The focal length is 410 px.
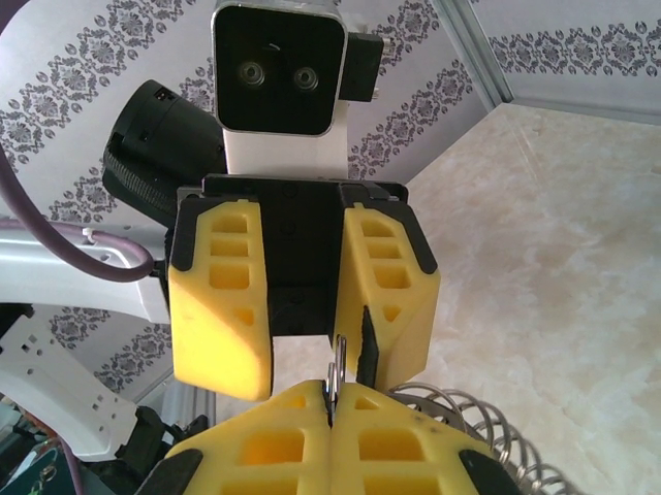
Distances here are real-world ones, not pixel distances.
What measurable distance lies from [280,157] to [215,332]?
0.295ft

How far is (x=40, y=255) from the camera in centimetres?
27.4

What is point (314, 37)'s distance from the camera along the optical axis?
0.447ft

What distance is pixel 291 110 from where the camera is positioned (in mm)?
152

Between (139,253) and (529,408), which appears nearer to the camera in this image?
(139,253)

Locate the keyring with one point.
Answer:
(338, 369)

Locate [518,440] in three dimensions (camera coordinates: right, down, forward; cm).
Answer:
(15.7, 15.8, 33.6)

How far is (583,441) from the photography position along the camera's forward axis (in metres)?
0.308

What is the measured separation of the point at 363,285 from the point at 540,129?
608 millimetres

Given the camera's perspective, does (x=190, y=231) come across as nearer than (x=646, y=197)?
Yes

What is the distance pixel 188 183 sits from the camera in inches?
8.80

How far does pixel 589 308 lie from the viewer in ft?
1.229

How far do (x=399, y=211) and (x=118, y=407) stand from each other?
0.477 meters

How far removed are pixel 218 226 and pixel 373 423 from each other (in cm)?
8.0

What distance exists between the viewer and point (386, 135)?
761mm

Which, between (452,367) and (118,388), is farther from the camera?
(118,388)

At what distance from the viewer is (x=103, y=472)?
1.511ft

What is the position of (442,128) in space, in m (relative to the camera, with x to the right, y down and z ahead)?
(0.216, -0.238, 0.782)
